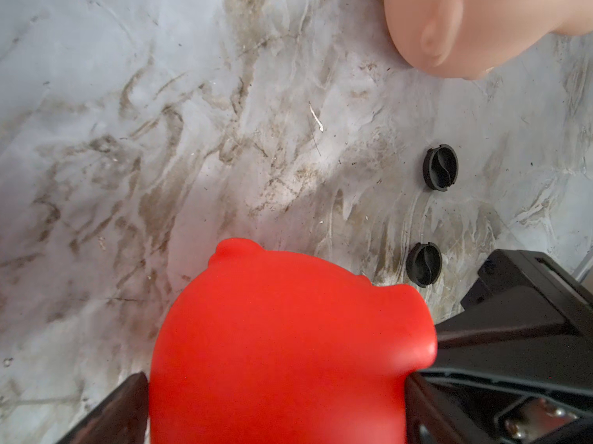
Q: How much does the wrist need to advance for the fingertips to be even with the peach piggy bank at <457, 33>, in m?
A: 0.107 metres more.
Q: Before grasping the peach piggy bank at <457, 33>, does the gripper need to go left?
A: no
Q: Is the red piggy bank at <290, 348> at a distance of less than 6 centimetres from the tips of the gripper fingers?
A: yes
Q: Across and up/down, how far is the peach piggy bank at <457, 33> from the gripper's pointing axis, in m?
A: The gripper should go 0.095 metres to the right and 0.114 metres up.
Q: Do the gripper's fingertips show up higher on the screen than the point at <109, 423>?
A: Yes.
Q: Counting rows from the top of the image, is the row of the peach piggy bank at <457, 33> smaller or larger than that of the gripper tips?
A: The row number is smaller for the peach piggy bank at <457, 33>.
